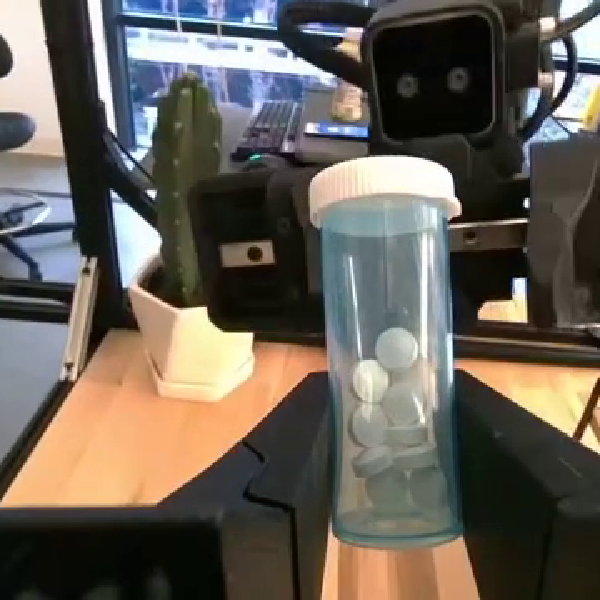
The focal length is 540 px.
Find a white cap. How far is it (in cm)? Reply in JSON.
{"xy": [375, 175], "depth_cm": 9.1}
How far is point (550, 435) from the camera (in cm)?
7.6
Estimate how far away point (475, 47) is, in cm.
17.9
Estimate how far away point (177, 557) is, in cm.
3.6
